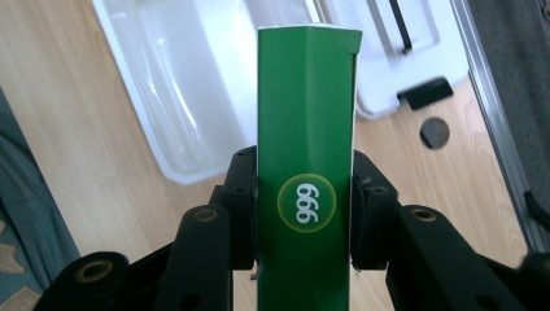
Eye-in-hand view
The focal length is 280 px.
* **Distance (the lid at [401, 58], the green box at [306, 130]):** 35.4 cm
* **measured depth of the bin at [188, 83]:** 36.1 cm
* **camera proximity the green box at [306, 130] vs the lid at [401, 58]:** The green box
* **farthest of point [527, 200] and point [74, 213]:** Point [527, 200]
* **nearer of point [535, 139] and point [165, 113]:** Point [165, 113]
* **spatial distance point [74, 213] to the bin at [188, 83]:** 21.7 cm
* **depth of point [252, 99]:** 37.4 cm
